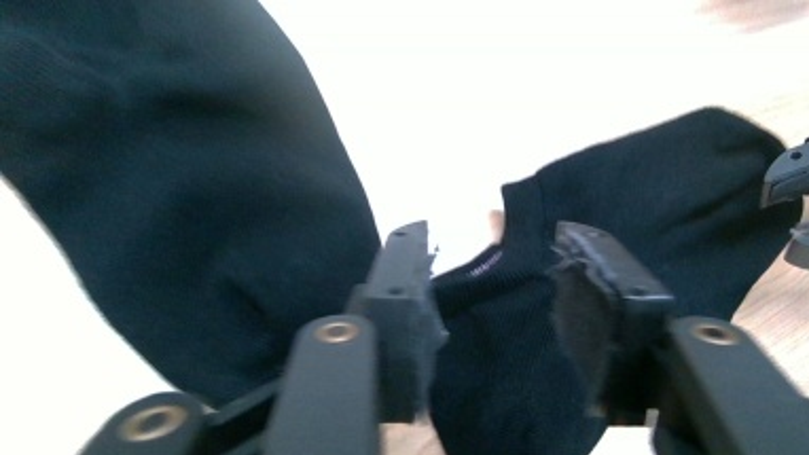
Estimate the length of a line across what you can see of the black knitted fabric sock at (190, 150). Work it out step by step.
True span ≈ 8.2 cm
Edge pixels: (59, 245), (305, 68)
Span in pixels = √((305 - 59)² + (245 - 68)²) = 303 px
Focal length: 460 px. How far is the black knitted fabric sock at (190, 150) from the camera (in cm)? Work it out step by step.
Depth = focal length · true span / span in pixels = 460 · 8.2 / 303 = 12.4 cm
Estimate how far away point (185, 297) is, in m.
0.12
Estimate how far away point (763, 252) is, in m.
0.18
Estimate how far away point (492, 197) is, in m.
0.16
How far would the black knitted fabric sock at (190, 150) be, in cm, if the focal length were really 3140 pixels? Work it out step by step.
Depth = focal length · true span / span in pixels = 3140 · 8.2 / 303 = 85.0 cm
